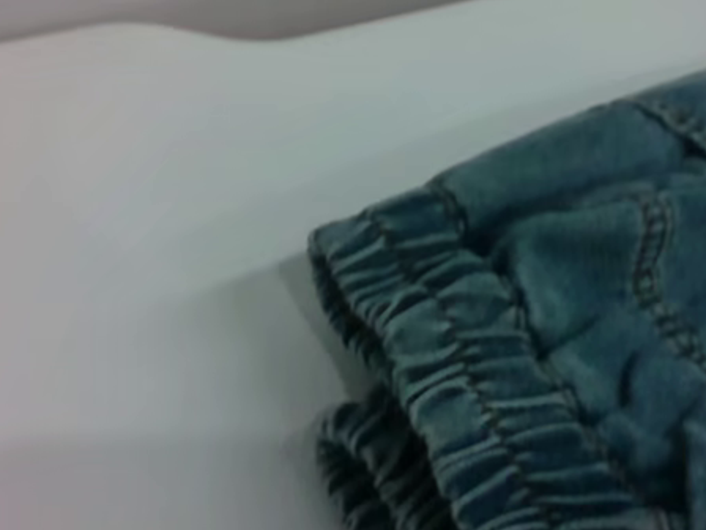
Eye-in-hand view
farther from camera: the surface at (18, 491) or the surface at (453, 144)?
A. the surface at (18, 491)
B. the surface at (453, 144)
B
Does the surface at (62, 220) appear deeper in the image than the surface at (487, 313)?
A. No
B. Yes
B
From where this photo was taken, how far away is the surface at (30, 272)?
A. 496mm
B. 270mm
B
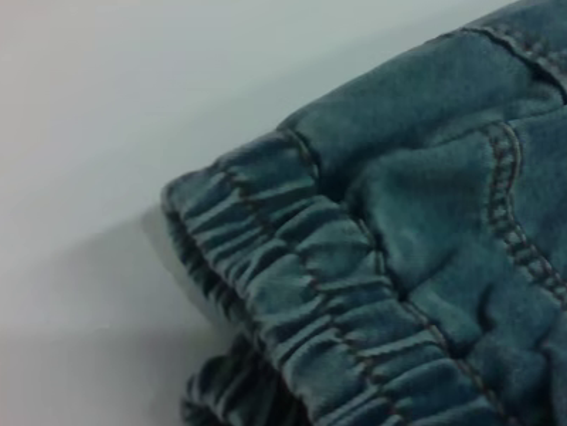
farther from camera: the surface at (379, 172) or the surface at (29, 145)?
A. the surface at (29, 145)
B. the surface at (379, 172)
A
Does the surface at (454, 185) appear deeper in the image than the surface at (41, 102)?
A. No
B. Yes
A
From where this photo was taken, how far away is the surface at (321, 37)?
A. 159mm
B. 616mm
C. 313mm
C
